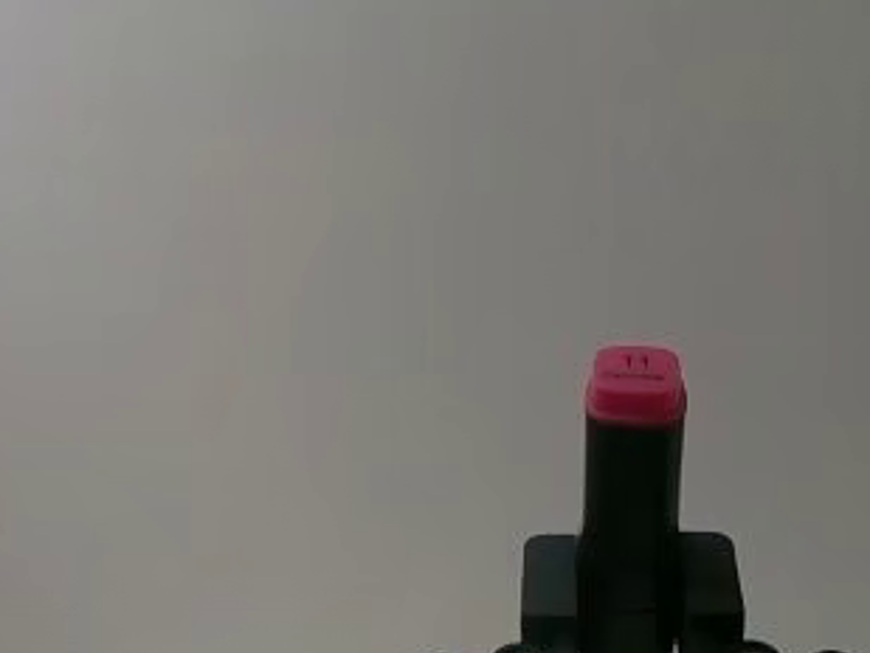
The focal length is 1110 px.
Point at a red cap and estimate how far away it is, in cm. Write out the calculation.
Position in the image: (637, 384)
Edge pixels: (589, 387), (682, 387)
Apparent size = 682 - 589 = 93 px
Real size ≈ 1.3 cm
Depth = focal length · real size / apparent size = 1110 · 1.3 / 93 = 15.5 cm
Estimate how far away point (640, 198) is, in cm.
38.8
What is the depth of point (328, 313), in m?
0.489
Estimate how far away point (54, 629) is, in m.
0.753
